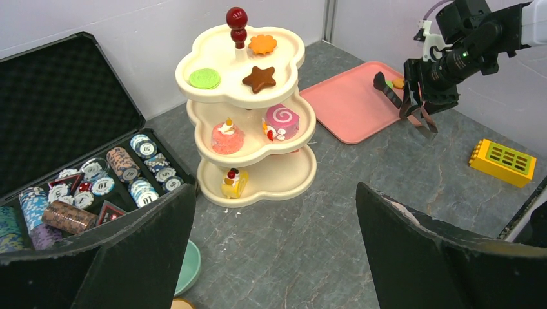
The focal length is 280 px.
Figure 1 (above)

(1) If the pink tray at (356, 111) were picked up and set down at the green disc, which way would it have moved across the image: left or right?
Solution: left
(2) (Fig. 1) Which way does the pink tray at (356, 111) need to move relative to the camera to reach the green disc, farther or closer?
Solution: closer
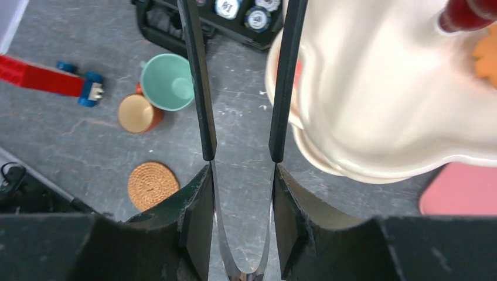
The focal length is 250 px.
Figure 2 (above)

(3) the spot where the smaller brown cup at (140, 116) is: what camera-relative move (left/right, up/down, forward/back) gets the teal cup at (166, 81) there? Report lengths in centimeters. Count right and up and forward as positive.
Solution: -3.3, -6.3, -3.0
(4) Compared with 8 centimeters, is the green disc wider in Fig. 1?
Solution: no
